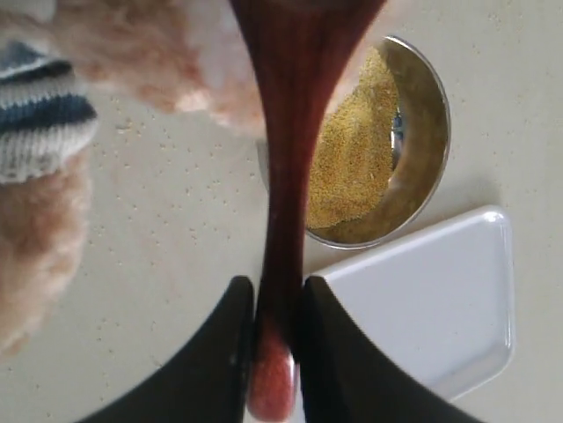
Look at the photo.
(1) how much farther is the spot at <444, 379> compared to the spot at <386, 214>
Give it in cm. A rough figure will do.
Solution: Around 14 centimetres.
(2) Tell me if the spot at <467, 16> is beyond 20 centimetres from the camera.
Solution: Yes.
(3) Let me know the depth of the spot at <317, 389>. Give it in cm. A rough figure will do.
Solution: Around 8 centimetres.
(4) Out of the spot at <380, 94> and the spot at <399, 325>, which is closer in?
Solution: The spot at <380, 94>.
(5) Estimate how far from the lens the spot at <525, 49> is. Give it in cm. A rough figure will do.
Solution: Around 40 centimetres.
